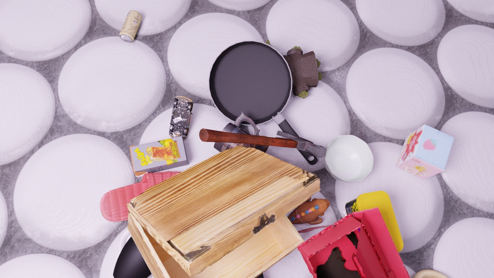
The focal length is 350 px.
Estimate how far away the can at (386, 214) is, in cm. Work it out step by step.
Edges: (345, 204), (403, 246)
Physical span: about 16.1 cm
Span in the image = sqrt((403 - 345)^2 + (246 - 204)^2) = 72 px
Distance = focal length * physical span / span in the image = 350 * 16.1 / 72 = 78.3 cm
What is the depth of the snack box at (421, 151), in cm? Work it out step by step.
Edges: (434, 128), (415, 175)
Physical span: about 12.5 cm
Span in the image = sqrt((434 - 415)^2 + (175 - 128)^2) = 51 px
Distance = focal length * physical span / span in the image = 350 * 12.5 / 51 = 85.8 cm
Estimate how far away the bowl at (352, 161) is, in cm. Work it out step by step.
Edges: (324, 158), (373, 158)
Physical span: about 12.0 cm
Span in the image = 373 - 324 = 49 px
Distance = focal length * physical span / span in the image = 350 * 12.0 / 49 = 85.7 cm
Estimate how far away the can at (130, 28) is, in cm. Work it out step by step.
Edges: (137, 11), (124, 41)
Physical span: about 8.7 cm
Span in the image = sqrt((137 - 124)^2 + (41 - 11)^2) = 33 px
Distance = focal length * physical span / span in the image = 350 * 8.7 / 33 = 92.3 cm
